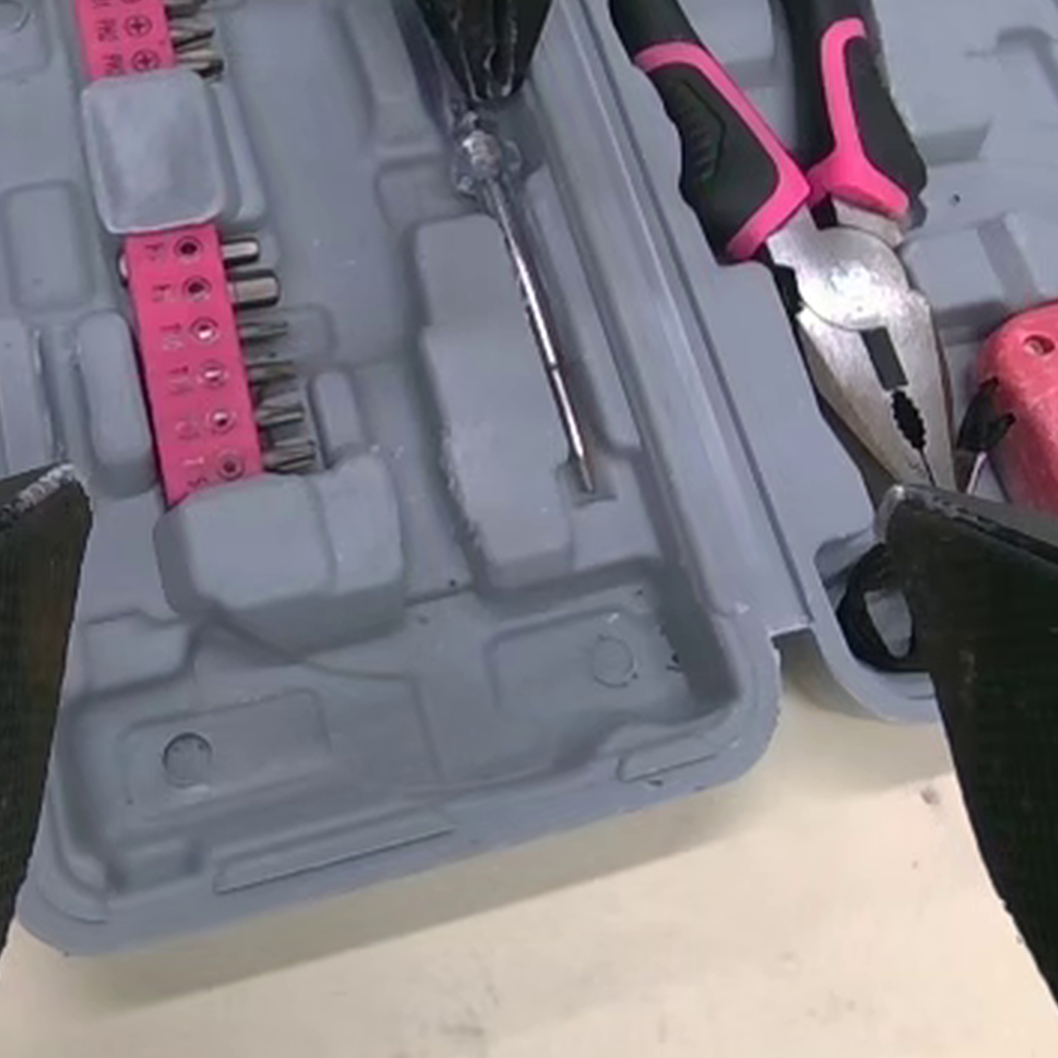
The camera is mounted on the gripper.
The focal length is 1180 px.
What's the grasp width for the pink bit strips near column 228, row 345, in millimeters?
~16 mm.

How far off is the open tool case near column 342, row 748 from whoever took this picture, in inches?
~7 in.

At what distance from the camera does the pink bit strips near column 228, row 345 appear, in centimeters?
~19 cm.

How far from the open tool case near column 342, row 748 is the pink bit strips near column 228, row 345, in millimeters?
~67 mm.

